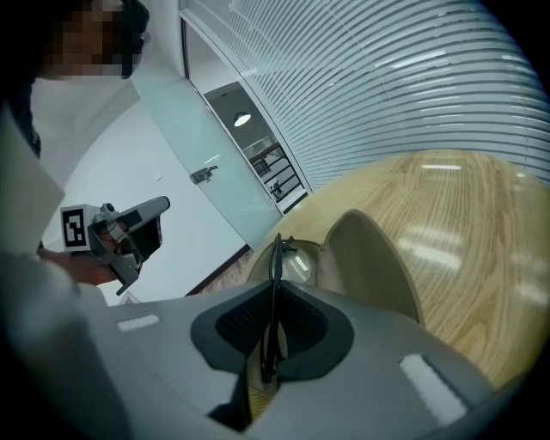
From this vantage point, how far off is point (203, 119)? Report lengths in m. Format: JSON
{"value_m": 1.00}
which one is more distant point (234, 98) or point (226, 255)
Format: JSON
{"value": "point (234, 98)"}
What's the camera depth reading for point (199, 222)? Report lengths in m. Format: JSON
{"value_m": 1.49}
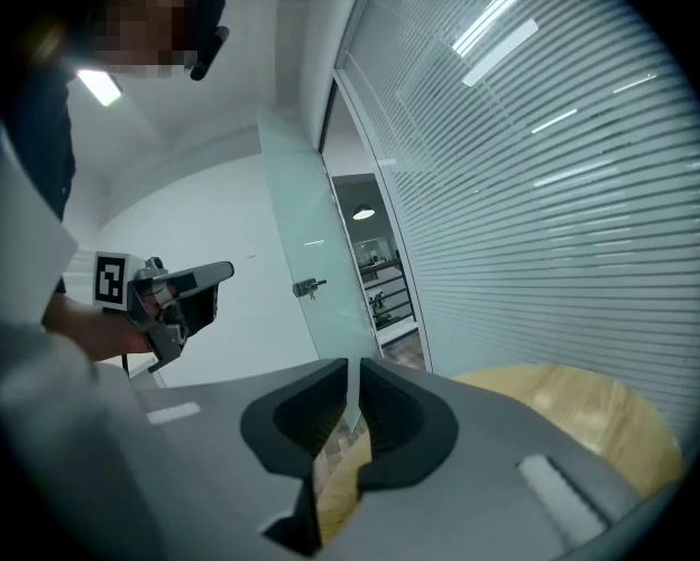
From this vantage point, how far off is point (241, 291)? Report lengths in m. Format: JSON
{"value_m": 1.49}
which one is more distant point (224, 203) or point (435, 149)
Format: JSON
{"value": "point (224, 203)"}
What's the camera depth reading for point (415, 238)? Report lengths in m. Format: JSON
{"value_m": 0.69}
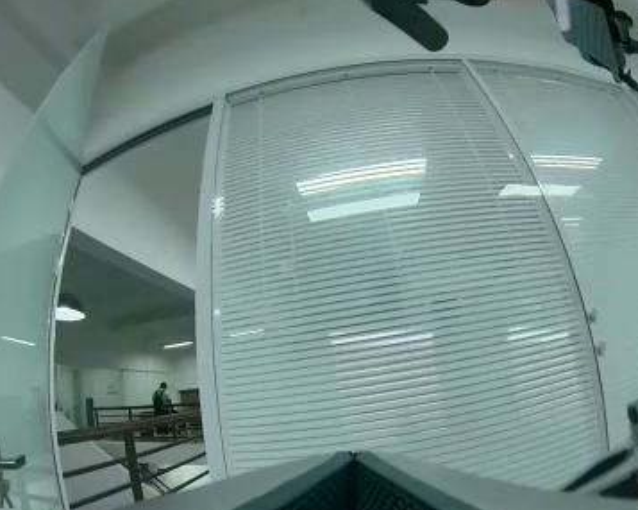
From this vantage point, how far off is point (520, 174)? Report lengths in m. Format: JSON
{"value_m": 0.80}
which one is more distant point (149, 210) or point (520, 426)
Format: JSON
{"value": "point (149, 210)"}
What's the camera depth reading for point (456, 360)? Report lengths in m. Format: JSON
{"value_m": 0.61}
